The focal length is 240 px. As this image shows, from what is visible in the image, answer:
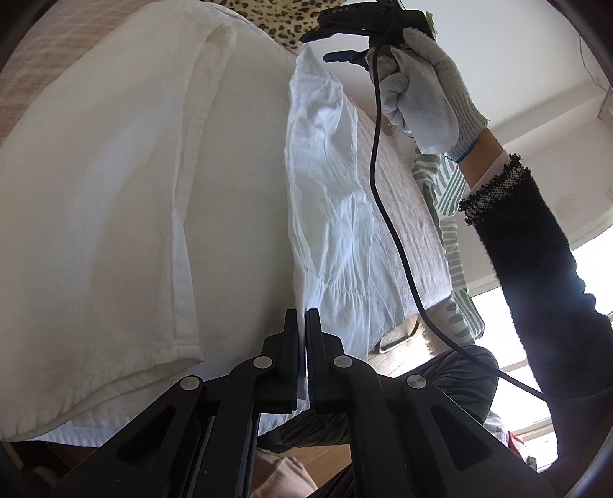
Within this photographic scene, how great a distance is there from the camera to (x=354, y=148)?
0.263 metres

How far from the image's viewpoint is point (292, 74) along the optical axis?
30.8 cm

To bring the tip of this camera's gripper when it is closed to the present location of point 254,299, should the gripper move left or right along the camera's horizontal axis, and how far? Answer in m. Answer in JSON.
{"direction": "left", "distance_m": 0.025}

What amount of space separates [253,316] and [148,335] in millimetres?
57

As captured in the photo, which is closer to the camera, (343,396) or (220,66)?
(343,396)

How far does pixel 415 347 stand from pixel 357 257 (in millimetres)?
1245

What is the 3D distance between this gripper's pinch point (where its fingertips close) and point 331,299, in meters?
0.043

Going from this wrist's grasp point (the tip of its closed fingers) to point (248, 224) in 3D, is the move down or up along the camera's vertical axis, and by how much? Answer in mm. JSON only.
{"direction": "up", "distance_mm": 53}

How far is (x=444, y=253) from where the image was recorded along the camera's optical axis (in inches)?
25.52

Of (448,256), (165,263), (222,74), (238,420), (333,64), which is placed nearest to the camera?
(238,420)

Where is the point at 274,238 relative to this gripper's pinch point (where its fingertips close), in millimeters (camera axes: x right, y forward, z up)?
(-17, 18, 45)

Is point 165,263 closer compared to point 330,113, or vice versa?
point 165,263

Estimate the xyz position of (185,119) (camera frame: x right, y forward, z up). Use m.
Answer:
(-0.081, 0.129, 0.094)

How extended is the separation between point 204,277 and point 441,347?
76.7cm

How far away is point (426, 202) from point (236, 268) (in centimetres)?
78.3

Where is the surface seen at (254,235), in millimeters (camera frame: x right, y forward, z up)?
(-29, 139, 12)

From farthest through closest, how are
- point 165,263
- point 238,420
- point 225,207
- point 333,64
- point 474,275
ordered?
point 474,275 → point 333,64 → point 225,207 → point 165,263 → point 238,420

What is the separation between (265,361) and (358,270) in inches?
5.78

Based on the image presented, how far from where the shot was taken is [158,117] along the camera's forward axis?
113 mm

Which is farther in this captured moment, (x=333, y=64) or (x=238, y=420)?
(x=333, y=64)

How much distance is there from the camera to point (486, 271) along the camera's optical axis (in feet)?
4.014

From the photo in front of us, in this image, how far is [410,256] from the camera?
35.4 cm

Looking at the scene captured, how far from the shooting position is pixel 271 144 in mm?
186

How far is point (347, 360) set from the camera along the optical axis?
0.077 metres

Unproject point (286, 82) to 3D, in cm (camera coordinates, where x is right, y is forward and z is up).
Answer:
(-2.2, 27.2, 24.9)

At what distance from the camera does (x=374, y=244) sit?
0.258 meters

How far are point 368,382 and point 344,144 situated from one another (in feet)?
0.842
